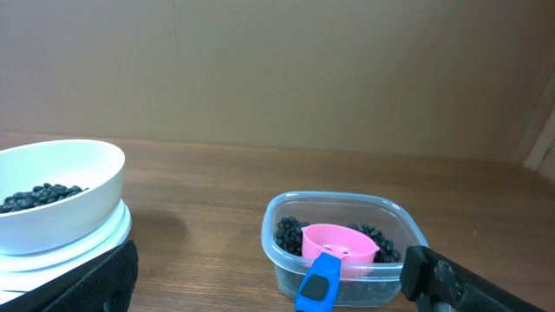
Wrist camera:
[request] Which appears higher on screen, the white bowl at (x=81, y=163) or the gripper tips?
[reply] the white bowl at (x=81, y=163)
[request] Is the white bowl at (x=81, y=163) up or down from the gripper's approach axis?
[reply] down
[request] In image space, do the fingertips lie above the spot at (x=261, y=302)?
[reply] yes
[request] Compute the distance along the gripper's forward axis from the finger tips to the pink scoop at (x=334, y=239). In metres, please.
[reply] 0.178 m
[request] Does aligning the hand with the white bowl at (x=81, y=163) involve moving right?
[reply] no
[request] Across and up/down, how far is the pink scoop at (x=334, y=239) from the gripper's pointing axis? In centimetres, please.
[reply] 6.6 cm to the right; 14.7 cm down
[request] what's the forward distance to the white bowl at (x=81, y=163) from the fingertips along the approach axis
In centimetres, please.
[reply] 26.3 cm
